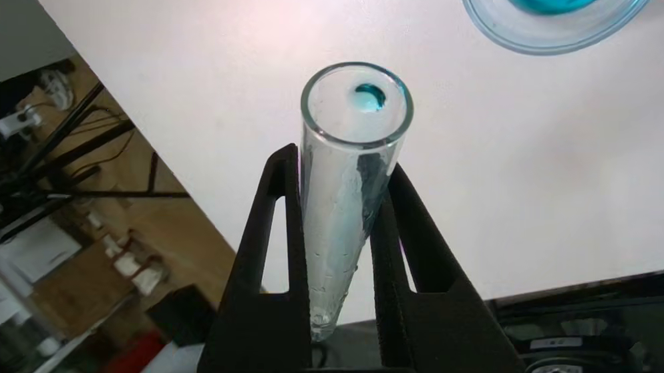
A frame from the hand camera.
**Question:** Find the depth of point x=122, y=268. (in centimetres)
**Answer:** 230

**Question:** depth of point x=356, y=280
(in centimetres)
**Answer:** 46

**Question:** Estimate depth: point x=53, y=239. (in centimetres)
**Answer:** 246

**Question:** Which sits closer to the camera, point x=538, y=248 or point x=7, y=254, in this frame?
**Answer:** point x=538, y=248

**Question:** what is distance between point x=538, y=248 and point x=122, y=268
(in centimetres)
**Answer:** 239

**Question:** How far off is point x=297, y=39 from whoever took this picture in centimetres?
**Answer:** 34

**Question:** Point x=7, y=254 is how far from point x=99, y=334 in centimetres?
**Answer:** 161

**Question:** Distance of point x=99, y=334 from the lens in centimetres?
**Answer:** 357

